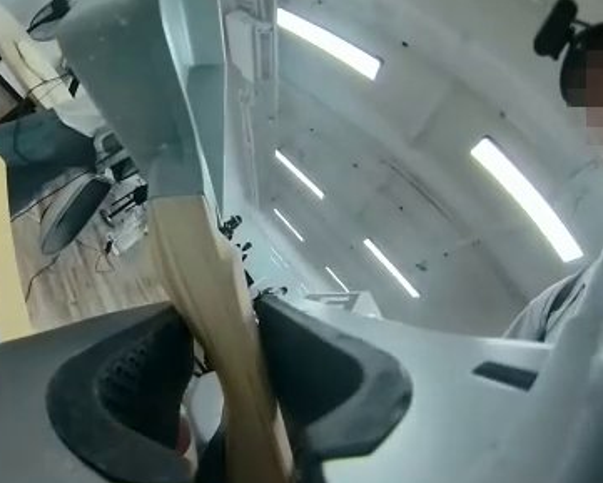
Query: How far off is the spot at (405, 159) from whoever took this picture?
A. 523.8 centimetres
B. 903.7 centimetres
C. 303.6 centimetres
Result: C
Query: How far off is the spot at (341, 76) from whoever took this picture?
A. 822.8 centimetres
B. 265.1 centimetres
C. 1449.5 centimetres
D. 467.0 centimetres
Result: B
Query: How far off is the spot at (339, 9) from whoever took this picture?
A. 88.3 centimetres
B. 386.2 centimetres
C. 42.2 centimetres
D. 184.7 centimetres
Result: D
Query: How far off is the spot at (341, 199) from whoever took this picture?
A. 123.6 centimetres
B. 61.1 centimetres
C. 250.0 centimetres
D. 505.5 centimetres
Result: D
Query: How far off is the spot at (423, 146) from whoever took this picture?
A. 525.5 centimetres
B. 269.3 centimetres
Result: B
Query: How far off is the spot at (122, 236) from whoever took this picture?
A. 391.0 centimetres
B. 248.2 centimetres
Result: B
